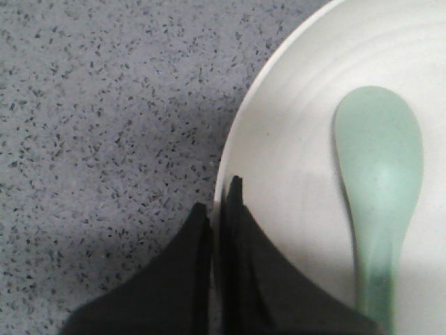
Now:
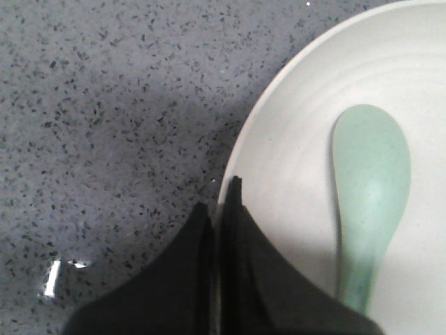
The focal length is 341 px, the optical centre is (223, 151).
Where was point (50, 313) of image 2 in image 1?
out of view
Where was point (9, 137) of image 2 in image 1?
out of view
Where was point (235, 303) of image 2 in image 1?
on the gripper
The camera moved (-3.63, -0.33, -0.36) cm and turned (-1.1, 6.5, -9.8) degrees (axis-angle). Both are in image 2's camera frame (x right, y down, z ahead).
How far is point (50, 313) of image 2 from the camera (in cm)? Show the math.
In image 1: out of view, so can't triangulate
Estimated depth ~ 13.8 cm
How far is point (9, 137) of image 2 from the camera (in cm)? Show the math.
In image 1: out of view, so can't triangulate
Estimated depth ~ 14.9 cm
